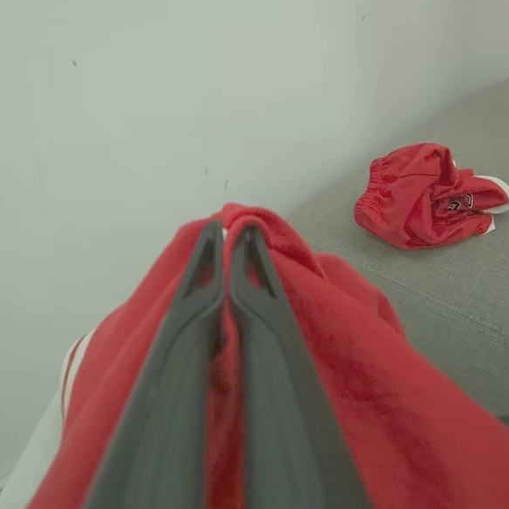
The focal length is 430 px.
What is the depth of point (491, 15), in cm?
109.4
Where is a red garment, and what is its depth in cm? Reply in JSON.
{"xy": [427, 206], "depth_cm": 48.2}
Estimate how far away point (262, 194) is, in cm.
78.7
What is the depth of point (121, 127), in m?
0.584
